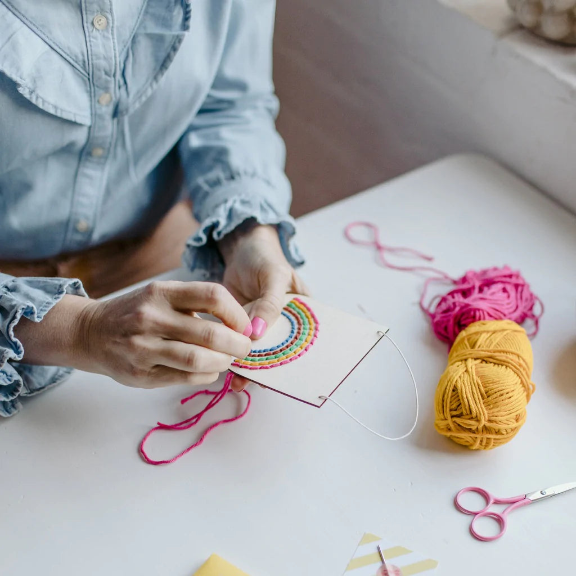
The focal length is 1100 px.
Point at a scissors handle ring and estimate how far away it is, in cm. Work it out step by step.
Location: (478, 491)
Edges: (454, 502), (494, 498)
Size in the image = √((494 − 454)² + (502 − 498)²) = 40 px
Actual size ≈ 2.8 cm
Depth = focal length × actual size / size in the image = 1100 × 2.8 / 40 = 77.0 cm
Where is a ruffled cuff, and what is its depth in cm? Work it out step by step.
Location: (232, 218)
Edges: (183, 254), (277, 209)
Size in the image = √((277 − 183)² + (254 − 209)²) = 104 px
Actual size ≈ 8.7 cm
Depth = focal length × actual size / size in the image = 1100 × 8.7 / 104 = 92.0 cm
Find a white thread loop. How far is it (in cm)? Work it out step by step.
Location: (415, 395)
Edges: (368, 431), (407, 360)
Size in the image = √((407 − 368)² + (431 − 360)²) = 81 px
Actual size ≈ 5.9 cm
Depth = focal length × actual size / size in the image = 1100 × 5.9 / 81 = 80.1 cm
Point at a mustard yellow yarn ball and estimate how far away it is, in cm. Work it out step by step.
Location: (485, 385)
Edges: (468, 447), (504, 320)
Size in the image = √((504 − 468)² + (447 − 320)²) = 132 px
Actual size ≈ 9.5 cm
Depth = focal length × actual size / size in the image = 1100 × 9.5 / 132 = 79.2 cm
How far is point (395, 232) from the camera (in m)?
0.980
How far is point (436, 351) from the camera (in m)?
0.869
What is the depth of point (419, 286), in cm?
92.7
